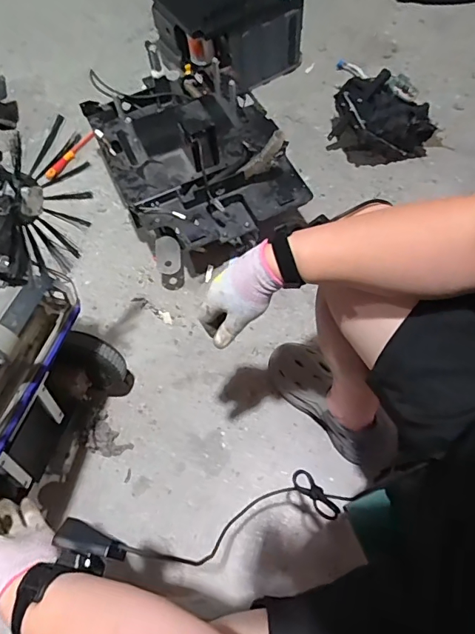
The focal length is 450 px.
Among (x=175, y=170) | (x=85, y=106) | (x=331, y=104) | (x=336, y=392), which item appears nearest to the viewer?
(x=336, y=392)

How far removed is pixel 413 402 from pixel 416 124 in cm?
89.3

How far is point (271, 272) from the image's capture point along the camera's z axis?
1.733ft

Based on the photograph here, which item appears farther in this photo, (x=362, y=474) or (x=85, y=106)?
(x=85, y=106)

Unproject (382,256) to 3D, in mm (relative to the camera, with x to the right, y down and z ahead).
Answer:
(155, -64, 481)

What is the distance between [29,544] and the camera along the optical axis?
459 mm

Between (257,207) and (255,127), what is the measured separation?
0.770 ft

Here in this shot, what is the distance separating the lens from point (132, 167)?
1.098 meters

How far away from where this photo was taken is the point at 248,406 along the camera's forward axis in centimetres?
100.3

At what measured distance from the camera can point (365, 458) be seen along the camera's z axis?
0.904 metres

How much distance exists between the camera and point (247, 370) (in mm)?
1028

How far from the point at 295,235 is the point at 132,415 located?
642 mm

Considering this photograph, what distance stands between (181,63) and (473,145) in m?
0.874

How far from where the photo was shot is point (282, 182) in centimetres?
108.2

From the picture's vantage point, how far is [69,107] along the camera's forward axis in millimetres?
1415

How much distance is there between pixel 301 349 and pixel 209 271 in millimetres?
327

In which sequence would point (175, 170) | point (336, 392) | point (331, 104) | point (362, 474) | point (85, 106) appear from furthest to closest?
point (331, 104) → point (85, 106) → point (175, 170) → point (362, 474) → point (336, 392)

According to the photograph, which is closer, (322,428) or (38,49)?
(322,428)

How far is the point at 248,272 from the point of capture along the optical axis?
544 mm

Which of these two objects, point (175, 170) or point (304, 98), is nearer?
point (175, 170)

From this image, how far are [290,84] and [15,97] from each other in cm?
87.7

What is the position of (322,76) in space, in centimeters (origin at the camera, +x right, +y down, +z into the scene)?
(26.6, -74.7, 140.4)

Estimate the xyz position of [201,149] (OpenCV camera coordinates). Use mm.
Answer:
(-81, -375, 1014)
